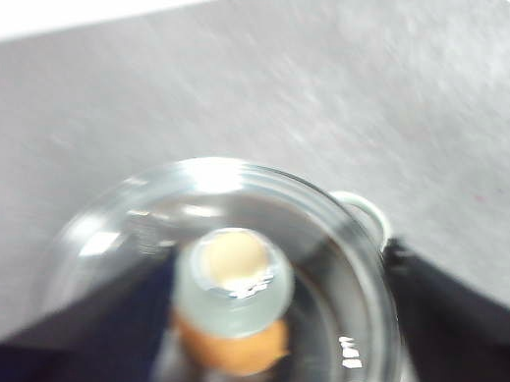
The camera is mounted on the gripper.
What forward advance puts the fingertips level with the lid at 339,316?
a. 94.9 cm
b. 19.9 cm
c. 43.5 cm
b. 19.9 cm
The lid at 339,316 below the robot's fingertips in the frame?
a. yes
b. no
a. yes
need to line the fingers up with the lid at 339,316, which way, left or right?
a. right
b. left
a. right
